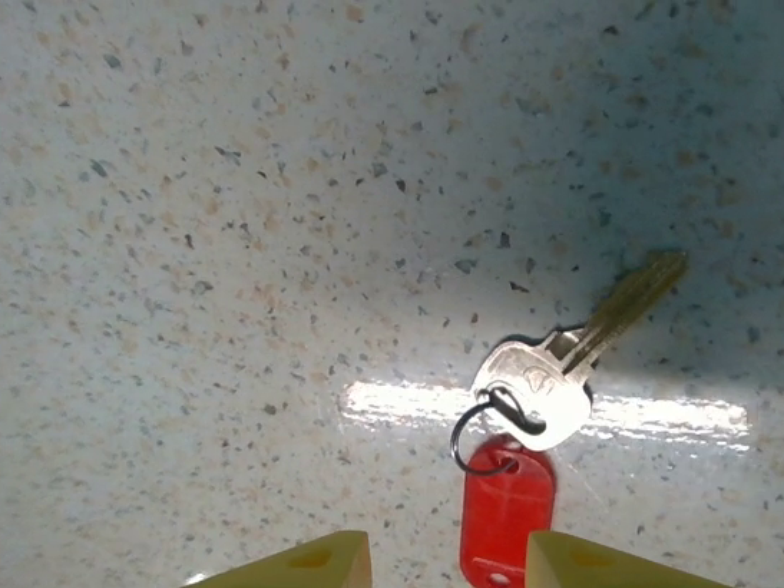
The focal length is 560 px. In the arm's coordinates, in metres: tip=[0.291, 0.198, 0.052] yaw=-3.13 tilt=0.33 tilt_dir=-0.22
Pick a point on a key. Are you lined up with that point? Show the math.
Key: at (549, 382)
Where the gripper would land: (503, 433)
Error right in the picture ≈ 0.009 m
Error up in the picture ≈ 0.015 m
Picture right, in the arm's axes = (cos(yaw), sin(yaw)) = (cos(-3.13), sin(-3.13)) = (-1.000, -0.012)
Picture up, in the arm's axes = (-sin(yaw), cos(yaw)) = (0.012, -1.000)
Move = error right × picture right + error up × picture up = 0.009 × (-1.000, -0.012) + 0.015 × (0.012, -1.000) = (-0.009, -0.015) m
Target = tip + move = (0.291, 0.198) + (-0.009, -0.015) = (0.282, 0.183) m
Length of the move = √((-0.009)² + (-0.015)²) = 0.017 m
Lined up (within 0.02 m)? 0.017 < 0.02, so yes
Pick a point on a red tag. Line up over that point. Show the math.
Red tag: at (506, 519)
Where the gripper would land: (503, 433)
Error right in the picture ≈ 0.002 m
Error up in the picture ≈ -0.023 m
Picture right, in the arm's axes = (cos(yaw), sin(yaw)) = (cos(-3.13), sin(-3.13)) = (-1.000, -0.012)
Picture up, in the arm's axes = (-sin(yaw), cos(yaw)) = (0.012, -1.000)
Move = error right × picture right + error up × picture up = 0.002 × (-1.000, -0.012) + (-0.023) × (0.012, -1.000) = (-0.002, 0.023) m
Target = tip + move = (0.291, 0.198) + (-0.002, 0.023) = (0.289, 0.221) m
Length of the move = √((-0.002)² + 0.023²) = 0.023 m
Lined up already (within 0.02 m)? 0.023 ≥ 0.02, so no
